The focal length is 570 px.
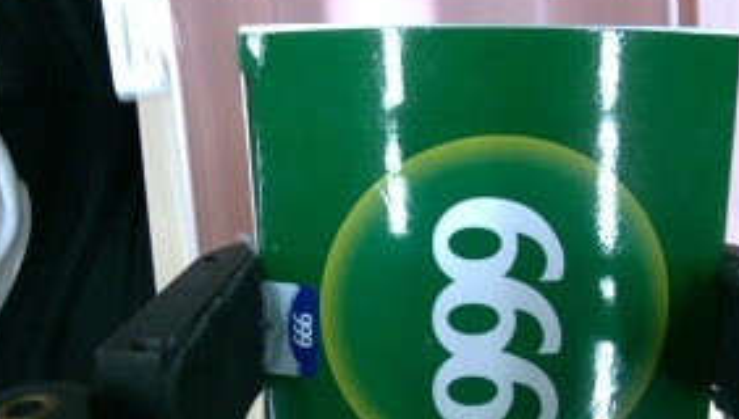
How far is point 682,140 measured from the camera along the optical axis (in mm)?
77

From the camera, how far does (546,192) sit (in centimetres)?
7.8

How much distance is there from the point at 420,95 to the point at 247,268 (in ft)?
0.12

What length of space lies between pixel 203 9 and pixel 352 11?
0.244 feet

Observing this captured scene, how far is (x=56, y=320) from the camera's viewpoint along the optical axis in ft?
1.18

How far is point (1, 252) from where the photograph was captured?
1.130ft

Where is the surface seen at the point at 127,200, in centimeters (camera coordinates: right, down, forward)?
(-14.8, -0.5, 36.8)

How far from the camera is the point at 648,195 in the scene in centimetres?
7.8

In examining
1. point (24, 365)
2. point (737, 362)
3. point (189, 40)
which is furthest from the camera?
point (24, 365)

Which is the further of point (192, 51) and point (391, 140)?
point (192, 51)

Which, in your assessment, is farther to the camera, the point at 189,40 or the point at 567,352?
the point at 189,40

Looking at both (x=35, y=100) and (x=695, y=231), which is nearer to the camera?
(x=695, y=231)

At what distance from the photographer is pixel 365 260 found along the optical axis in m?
0.08

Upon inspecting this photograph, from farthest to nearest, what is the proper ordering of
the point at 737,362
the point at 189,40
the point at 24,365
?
1. the point at 24,365
2. the point at 189,40
3. the point at 737,362

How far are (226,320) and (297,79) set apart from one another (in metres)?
0.04

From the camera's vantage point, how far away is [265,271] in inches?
3.47

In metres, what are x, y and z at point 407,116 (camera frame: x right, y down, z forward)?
(0.005, -0.013, 0.079)

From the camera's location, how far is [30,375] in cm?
35.5

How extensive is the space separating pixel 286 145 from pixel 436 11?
23.0 centimetres

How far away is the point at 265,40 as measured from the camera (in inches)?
3.24

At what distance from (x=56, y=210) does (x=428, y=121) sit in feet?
1.14

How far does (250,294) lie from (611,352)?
54mm

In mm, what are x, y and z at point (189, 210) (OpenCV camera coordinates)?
(-93, 1, 310)
